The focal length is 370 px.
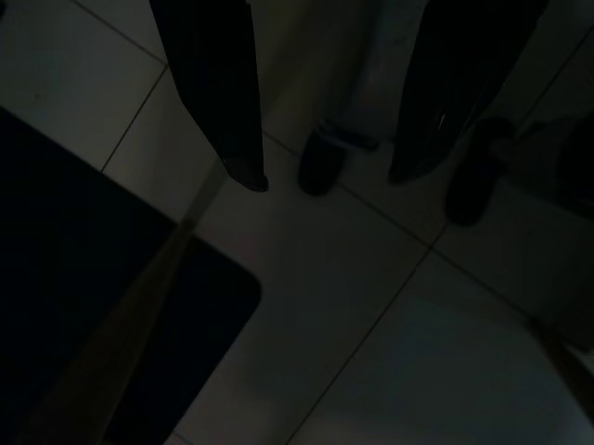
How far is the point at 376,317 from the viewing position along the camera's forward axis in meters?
0.685

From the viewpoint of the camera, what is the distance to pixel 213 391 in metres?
0.721

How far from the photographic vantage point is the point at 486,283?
2.183ft

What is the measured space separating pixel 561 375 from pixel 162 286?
0.564 metres

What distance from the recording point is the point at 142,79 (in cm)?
67.3

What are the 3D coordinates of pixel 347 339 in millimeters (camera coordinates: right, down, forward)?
(95, 205, 695)

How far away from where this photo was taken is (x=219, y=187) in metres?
0.676

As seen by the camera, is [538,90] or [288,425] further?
[288,425]

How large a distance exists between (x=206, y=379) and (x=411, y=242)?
0.470 m

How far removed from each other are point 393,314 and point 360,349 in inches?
3.63

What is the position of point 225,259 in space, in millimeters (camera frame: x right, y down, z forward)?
(-131, 52, 686)

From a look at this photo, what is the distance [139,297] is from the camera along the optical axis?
0.400 meters

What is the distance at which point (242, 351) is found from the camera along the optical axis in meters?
0.710

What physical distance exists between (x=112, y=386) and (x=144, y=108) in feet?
1.767

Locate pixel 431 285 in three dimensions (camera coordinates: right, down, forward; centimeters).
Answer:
(24.4, 9.9, 67.1)

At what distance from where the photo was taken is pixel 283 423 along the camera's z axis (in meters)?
0.721

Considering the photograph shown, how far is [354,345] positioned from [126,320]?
1.490 feet

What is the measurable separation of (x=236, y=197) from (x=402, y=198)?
0.299 m

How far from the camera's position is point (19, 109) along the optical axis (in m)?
0.698
